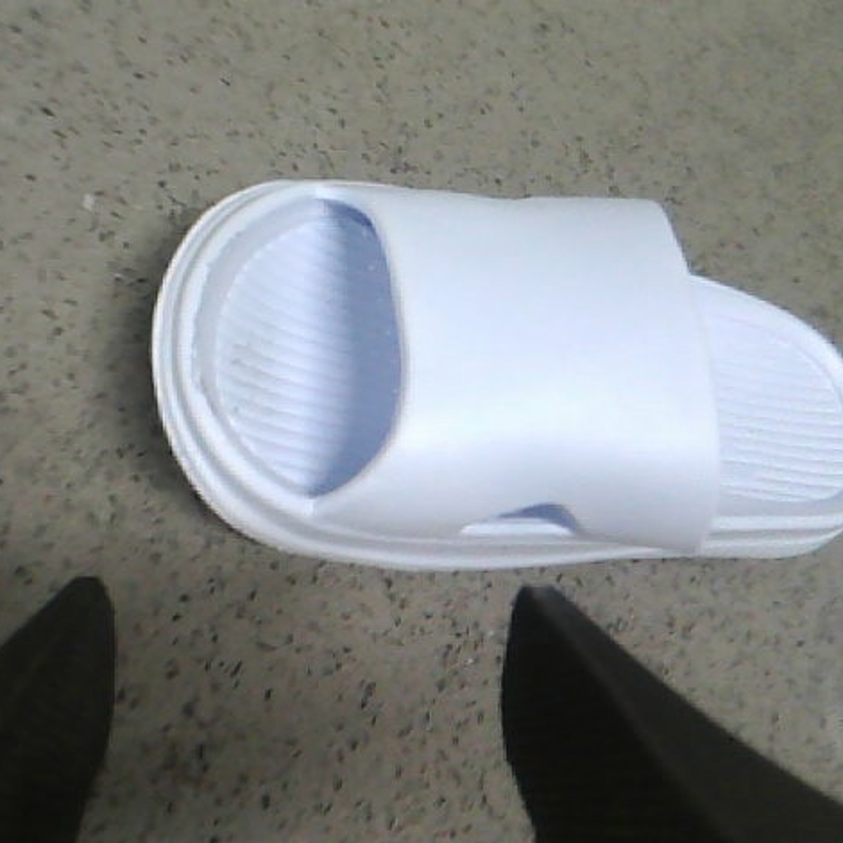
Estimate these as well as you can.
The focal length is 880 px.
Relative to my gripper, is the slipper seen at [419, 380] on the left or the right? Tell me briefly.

The lateral correction needed for the slipper seen at [419, 380] is to the right.

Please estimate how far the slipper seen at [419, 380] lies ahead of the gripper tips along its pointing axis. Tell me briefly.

The approach depth from the fingertips to the slipper seen at [419, 380] is about 7.9 cm.

